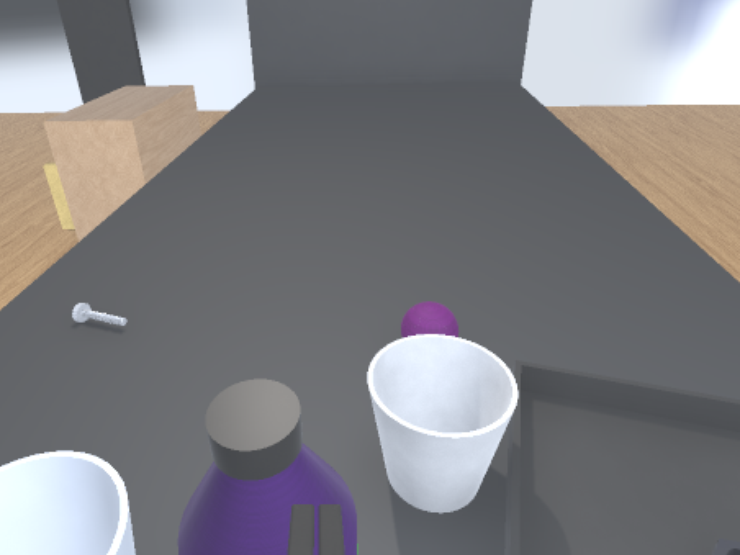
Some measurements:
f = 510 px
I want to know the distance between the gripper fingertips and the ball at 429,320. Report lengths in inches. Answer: Roughly 12.2 inches.
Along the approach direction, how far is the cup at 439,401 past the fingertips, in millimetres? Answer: Roughly 234 millimetres.
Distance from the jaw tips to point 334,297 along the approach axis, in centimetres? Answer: Roughly 41.4 centimetres.
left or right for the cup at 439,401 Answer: Right.
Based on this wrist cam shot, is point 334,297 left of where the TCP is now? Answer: No.
